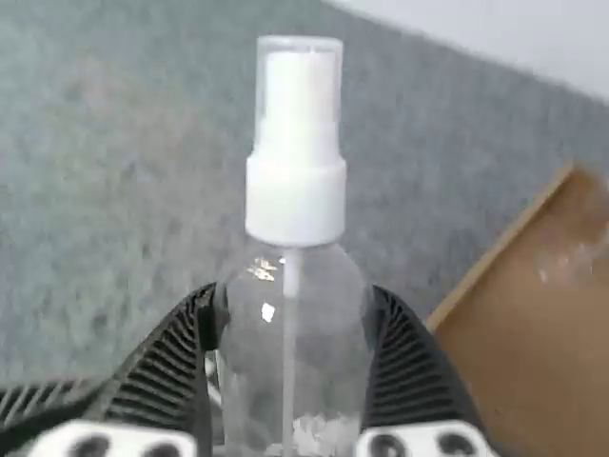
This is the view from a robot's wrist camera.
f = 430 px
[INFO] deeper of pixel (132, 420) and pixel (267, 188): pixel (267, 188)
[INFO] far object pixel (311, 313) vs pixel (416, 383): pixel (311, 313)
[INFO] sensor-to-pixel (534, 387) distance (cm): 32.1
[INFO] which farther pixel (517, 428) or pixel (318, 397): pixel (517, 428)
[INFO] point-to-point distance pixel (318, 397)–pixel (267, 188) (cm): 6.3
